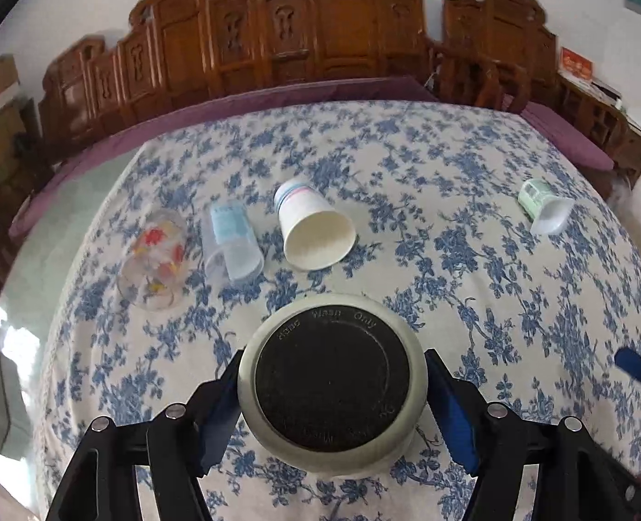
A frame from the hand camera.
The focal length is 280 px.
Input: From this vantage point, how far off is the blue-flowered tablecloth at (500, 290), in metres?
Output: 0.254 metres
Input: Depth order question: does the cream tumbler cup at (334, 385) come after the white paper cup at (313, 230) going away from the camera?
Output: No
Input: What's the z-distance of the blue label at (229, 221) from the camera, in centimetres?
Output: 26.8 centimetres
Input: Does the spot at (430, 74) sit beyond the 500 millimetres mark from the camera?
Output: Yes
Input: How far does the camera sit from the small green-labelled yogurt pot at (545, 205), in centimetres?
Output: 26.8 centimetres
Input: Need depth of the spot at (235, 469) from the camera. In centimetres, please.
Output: 17.3 centimetres
